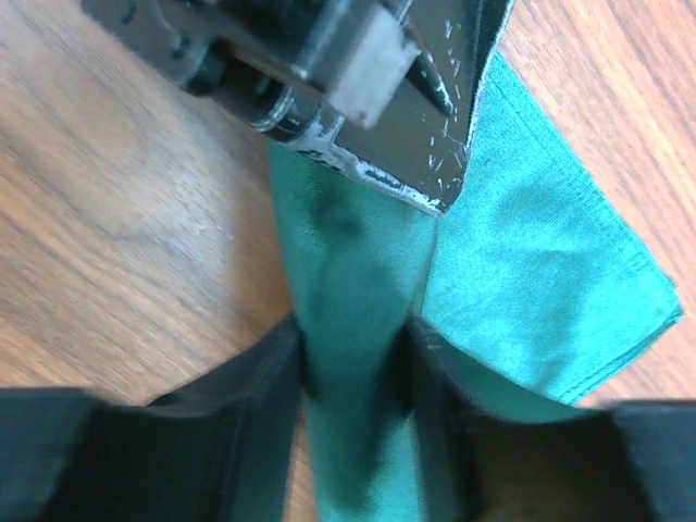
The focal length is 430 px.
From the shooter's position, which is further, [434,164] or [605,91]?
[605,91]

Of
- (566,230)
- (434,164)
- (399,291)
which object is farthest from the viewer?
(566,230)

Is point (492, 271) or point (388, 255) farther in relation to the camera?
point (492, 271)

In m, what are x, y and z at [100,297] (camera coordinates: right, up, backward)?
(-0.085, -0.010, -0.141)

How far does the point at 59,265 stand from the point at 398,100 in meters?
0.121

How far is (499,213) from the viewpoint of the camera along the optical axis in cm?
14.6

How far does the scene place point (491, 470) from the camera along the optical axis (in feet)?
0.182

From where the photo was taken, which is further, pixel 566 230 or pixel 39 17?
pixel 566 230

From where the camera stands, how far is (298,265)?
0.126 m

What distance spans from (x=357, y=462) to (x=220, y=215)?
0.298 feet

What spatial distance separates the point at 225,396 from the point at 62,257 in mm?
95

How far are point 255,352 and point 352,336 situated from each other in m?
0.033

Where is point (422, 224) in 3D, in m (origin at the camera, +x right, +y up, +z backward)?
(0.020, 0.013, -0.128)

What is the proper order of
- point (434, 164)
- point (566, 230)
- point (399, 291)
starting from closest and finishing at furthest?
point (434, 164), point (399, 291), point (566, 230)

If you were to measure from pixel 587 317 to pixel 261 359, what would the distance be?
12.8 cm

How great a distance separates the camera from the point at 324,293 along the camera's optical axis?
4.89 inches

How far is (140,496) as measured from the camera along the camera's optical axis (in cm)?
4.3

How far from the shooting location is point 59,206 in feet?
0.426

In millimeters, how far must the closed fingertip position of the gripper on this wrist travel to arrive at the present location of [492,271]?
53

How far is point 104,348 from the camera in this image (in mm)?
147

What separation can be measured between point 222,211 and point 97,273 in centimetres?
4.6

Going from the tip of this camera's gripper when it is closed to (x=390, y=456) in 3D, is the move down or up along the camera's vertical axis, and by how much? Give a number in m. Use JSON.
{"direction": "down", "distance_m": 0.043}

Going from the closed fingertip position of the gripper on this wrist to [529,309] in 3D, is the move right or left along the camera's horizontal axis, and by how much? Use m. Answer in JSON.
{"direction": "right", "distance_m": 0.066}

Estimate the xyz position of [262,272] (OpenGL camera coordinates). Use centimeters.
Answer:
(-3.2, -0.2, -14.5)

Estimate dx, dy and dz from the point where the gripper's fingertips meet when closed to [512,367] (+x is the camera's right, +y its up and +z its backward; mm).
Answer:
(62, -21, -17)

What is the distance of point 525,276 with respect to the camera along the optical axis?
15.5 cm

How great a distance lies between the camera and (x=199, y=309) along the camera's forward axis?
0.480 ft
